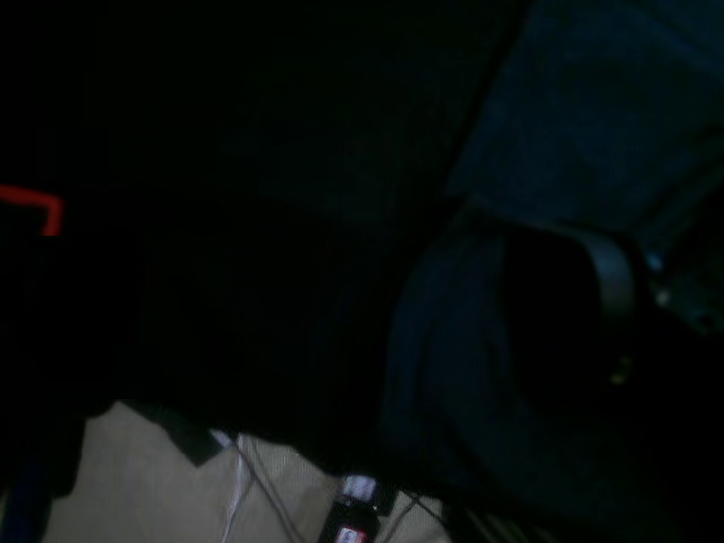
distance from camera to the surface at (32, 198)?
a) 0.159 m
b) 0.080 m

a

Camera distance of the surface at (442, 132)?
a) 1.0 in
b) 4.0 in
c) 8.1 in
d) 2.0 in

c

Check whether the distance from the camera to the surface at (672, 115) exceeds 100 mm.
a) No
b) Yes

b

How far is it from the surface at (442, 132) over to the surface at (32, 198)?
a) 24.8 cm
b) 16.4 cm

b

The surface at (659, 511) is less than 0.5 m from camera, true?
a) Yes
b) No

a

